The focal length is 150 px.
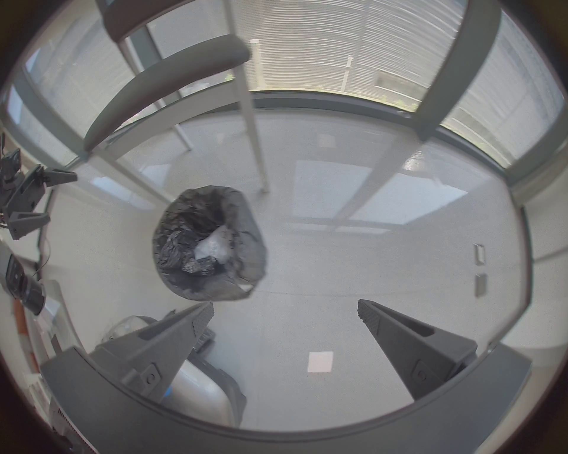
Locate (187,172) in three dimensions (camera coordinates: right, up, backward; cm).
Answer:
(-44.5, 25.5, -61.7)

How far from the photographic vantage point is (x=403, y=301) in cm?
42.9

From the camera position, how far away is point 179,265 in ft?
0.968

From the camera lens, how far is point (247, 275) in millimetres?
250

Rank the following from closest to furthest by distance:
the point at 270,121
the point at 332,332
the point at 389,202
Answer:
1. the point at 332,332
2. the point at 389,202
3. the point at 270,121

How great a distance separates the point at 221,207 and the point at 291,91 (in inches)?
31.70

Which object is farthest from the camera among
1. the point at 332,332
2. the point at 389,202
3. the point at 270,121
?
the point at 270,121

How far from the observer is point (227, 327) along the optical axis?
0.436 metres

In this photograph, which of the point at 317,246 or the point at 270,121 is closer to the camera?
the point at 317,246

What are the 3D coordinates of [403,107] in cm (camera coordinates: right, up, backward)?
(70.2, 69.7, -59.6)

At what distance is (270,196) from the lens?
56.2 centimetres

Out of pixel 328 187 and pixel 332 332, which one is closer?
pixel 332 332

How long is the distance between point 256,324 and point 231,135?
81.8 centimetres

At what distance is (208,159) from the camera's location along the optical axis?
0.630 m

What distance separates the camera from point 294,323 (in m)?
0.437

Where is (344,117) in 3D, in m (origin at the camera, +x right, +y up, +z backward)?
(0.328, 0.587, -0.680)

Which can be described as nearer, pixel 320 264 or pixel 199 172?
pixel 320 264

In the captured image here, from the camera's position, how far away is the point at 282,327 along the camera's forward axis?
43.4 cm

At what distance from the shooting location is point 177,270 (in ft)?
0.936

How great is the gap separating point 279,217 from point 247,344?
0.451 metres

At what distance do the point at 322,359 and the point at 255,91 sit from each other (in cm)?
124.7

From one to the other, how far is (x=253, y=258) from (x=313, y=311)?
319 millimetres

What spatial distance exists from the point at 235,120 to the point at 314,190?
59.0 centimetres
